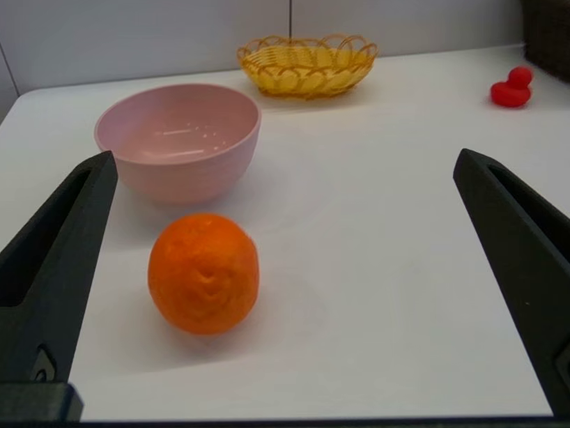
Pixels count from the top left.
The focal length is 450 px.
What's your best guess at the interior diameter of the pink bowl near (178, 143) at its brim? 5.8 inches
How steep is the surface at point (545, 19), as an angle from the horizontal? 76°
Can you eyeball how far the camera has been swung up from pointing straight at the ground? 49°
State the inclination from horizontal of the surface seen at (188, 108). 67°
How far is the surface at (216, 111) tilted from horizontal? 66°
